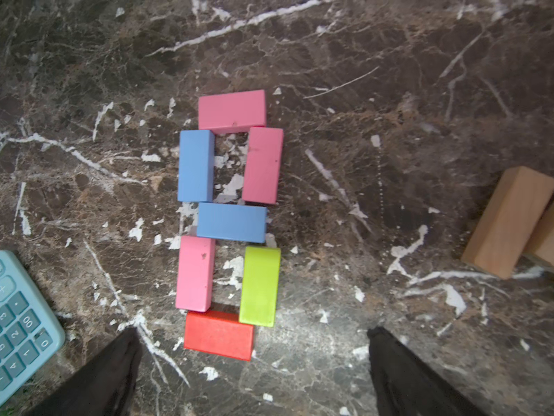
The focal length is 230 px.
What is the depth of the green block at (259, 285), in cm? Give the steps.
Actual size ≈ 2.9 cm
Edge pixels: (242, 284), (277, 287)
Apparent size = √((277 − 242)² + (287 − 284)²) = 35 px
Depth = focal length × actual size ÷ apparent size = 230 × 2.9 ÷ 35 = 19.1 cm
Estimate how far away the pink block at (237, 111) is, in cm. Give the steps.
Actual size ≈ 6.1 cm
Edge pixels: (198, 116), (265, 109)
Apparent size = √((265 − 198)² + (116 − 109)²) = 67 px
Depth = focal length × actual size ÷ apparent size = 230 × 6.1 ÷ 67 = 20.9 cm
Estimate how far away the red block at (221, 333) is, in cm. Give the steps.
Actual size ≈ 6.0 cm
Edge pixels: (185, 326), (252, 339)
Apparent size = √((252 − 185)² + (339 − 326)²) = 68 px
Depth = focal length × actual size ÷ apparent size = 230 × 6.0 ÷ 68 = 20.3 cm
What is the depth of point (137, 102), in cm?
23.8
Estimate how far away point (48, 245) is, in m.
0.250
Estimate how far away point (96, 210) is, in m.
0.241
